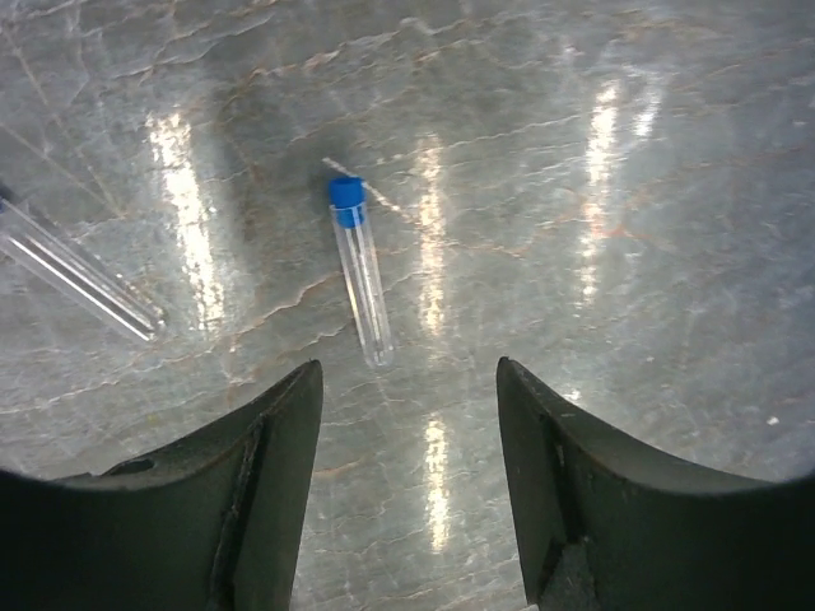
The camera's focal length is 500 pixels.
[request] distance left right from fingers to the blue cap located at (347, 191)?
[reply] Left: 2.3 cm.
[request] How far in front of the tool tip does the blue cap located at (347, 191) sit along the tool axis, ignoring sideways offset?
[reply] 6.9 cm.
